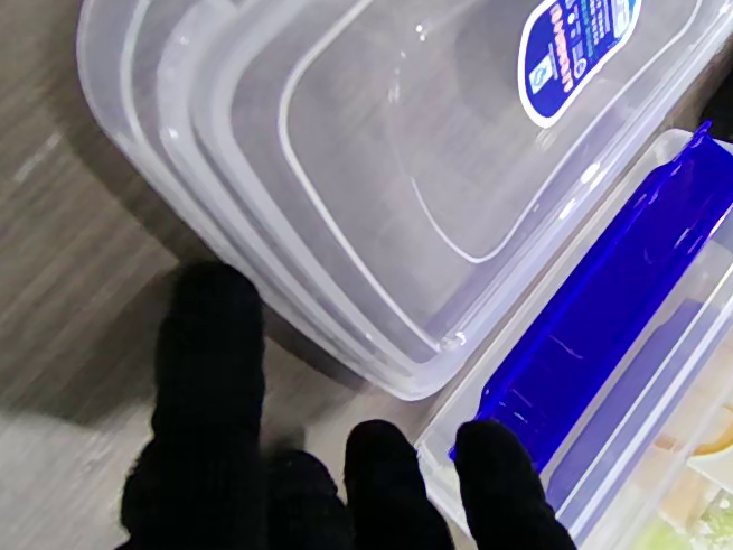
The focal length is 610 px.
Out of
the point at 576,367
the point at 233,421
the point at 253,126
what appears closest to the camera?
the point at 233,421

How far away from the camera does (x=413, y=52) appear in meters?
0.136

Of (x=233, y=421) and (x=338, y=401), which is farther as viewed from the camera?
(x=338, y=401)

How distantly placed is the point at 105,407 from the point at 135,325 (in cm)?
1.9

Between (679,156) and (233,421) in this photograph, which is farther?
(679,156)

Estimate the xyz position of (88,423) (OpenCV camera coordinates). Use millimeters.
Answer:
(-54, 30, 126)

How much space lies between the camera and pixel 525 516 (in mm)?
95

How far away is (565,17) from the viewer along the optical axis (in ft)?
0.524

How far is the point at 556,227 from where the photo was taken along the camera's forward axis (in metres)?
0.207

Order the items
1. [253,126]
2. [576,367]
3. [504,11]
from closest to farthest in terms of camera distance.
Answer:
[253,126] < [504,11] < [576,367]

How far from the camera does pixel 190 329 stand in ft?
0.304

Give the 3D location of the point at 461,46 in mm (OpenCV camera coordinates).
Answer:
(23, -55, 146)

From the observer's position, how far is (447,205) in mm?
172

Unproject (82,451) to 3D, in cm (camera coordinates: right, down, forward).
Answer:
(-5.7, 3.6, 12.8)

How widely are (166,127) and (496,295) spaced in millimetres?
131

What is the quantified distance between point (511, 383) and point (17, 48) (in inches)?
6.72

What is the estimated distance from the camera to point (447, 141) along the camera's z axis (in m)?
0.159

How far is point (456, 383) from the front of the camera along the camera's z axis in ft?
0.750

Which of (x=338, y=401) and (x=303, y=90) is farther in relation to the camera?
(x=338, y=401)

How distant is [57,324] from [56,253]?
0.045 ft

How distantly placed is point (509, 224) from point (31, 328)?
0.141 metres

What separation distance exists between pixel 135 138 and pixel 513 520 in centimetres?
8.6

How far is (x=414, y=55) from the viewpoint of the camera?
0.136 metres
